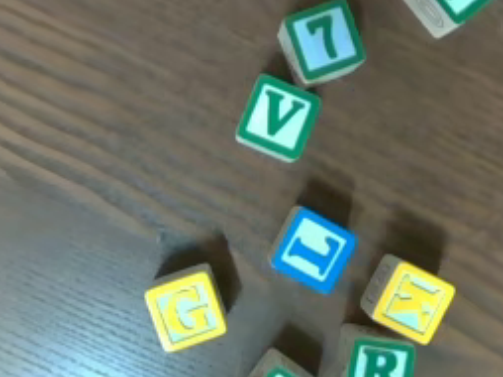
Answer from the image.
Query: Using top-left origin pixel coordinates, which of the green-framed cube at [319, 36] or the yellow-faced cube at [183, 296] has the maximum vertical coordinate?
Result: The yellow-faced cube.
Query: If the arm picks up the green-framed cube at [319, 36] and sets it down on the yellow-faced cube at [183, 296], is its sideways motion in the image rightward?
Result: No.
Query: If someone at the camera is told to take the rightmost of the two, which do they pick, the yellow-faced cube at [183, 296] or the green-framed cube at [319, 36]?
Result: The green-framed cube.
